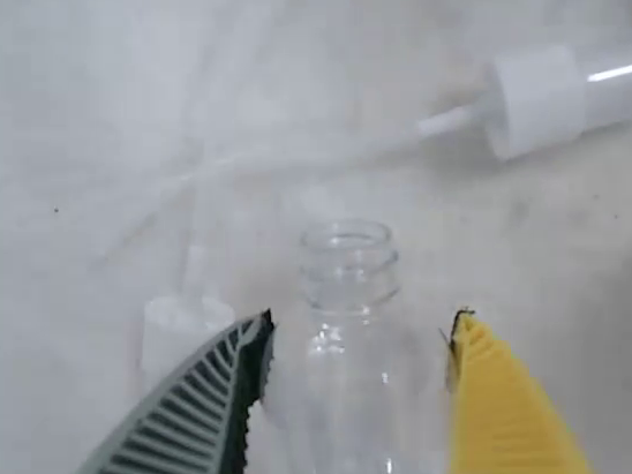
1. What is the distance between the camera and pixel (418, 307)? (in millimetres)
about 143 millimetres
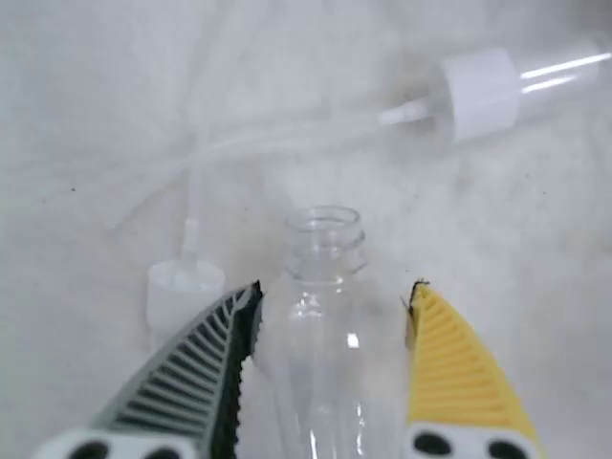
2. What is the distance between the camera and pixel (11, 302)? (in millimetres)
about 165 millimetres
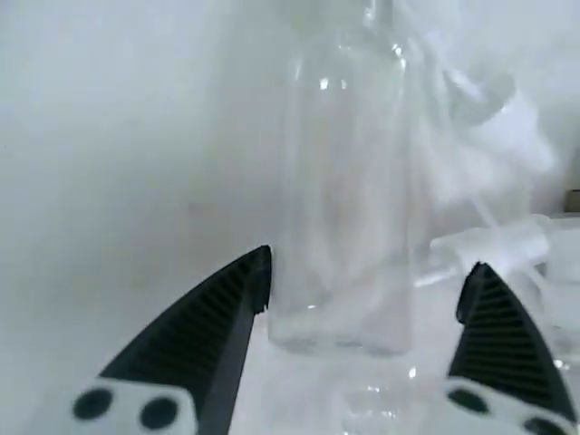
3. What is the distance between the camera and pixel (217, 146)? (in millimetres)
about 144 millimetres
